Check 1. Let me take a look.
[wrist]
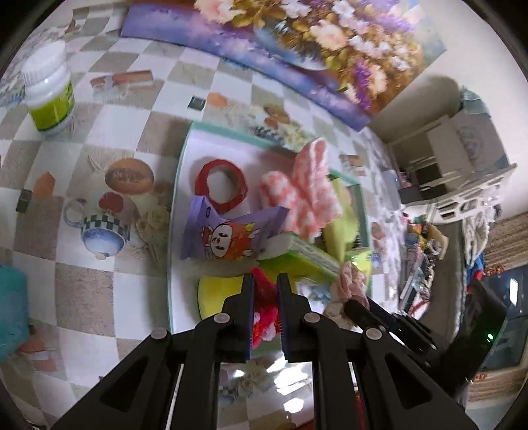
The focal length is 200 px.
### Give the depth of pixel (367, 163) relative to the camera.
Approximately 16.7 in

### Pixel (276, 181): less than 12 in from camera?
Yep

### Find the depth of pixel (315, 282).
Approximately 6.8 in

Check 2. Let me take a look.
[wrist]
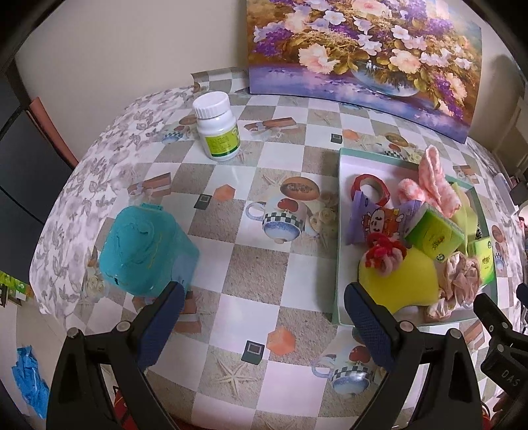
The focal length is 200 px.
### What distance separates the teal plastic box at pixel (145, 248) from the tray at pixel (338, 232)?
Approximately 7.8 in

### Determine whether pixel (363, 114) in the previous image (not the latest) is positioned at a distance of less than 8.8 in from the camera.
Nope

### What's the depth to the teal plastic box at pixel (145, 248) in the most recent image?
Approximately 5.8 in

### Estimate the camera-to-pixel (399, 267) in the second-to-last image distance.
Approximately 16.9 in

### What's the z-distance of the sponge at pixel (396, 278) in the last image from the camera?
Approximately 6.6 in

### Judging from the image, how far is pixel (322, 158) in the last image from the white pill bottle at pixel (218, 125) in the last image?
Approximately 6.3 in

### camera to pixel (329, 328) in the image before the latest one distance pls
Approximately 2.7 in

